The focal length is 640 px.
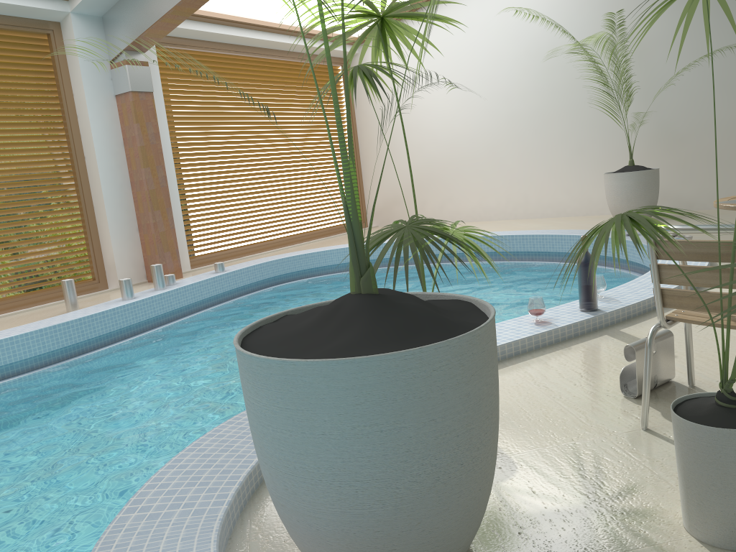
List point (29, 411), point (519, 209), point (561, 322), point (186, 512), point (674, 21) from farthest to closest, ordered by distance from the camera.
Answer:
point (519, 209) → point (674, 21) → point (29, 411) → point (561, 322) → point (186, 512)

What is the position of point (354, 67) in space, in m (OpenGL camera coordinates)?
(-0.05, 0.73, -2.23)

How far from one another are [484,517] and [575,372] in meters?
1.28

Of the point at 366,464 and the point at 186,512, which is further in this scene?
the point at 186,512

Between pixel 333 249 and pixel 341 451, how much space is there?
274 inches

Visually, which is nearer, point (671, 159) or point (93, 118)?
point (93, 118)

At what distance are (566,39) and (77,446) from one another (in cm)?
839

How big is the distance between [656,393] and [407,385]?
168 cm

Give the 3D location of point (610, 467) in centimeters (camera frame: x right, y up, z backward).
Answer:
(78, -61, -204)

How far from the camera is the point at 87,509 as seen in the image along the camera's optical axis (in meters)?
2.70

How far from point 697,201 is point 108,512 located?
8.33 m

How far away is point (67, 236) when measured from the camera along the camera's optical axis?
24.2ft

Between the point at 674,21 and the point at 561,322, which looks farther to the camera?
the point at 674,21

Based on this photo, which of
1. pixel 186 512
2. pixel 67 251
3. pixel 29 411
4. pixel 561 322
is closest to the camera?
pixel 186 512

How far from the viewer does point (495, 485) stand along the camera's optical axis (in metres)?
2.01

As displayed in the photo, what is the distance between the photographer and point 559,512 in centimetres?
182

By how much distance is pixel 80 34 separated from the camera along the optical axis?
697 cm

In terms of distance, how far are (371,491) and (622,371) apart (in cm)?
161

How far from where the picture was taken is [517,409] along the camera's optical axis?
259cm

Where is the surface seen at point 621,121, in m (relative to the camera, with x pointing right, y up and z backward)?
(3.54, 2.16, -8.92)

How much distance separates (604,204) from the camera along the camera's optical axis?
30.4 feet

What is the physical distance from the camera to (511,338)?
3.31 m

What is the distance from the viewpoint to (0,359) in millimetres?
4861
